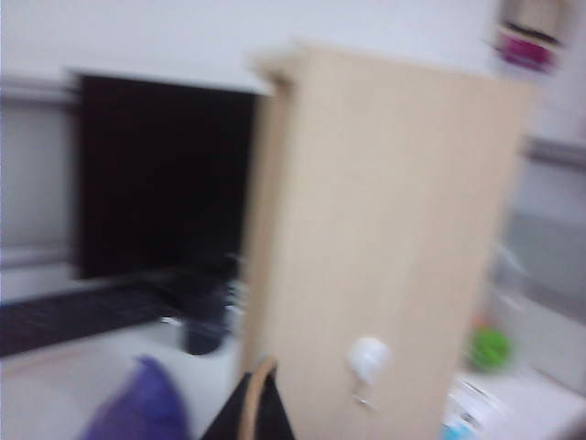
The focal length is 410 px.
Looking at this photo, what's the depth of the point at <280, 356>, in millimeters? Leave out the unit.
300

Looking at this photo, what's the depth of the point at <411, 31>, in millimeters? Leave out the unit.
947

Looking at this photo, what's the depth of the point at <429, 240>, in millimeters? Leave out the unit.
332

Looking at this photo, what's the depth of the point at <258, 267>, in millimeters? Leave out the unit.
304

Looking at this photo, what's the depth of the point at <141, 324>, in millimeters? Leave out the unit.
686

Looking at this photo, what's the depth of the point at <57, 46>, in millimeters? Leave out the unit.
660

